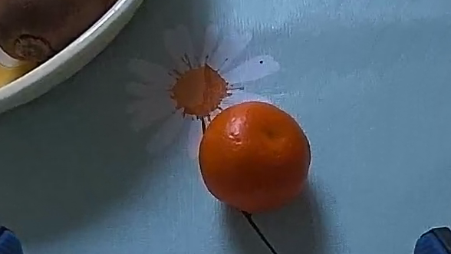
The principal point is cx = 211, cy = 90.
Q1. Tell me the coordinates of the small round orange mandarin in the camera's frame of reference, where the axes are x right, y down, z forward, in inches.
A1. 0.5, 0.7, 5.6

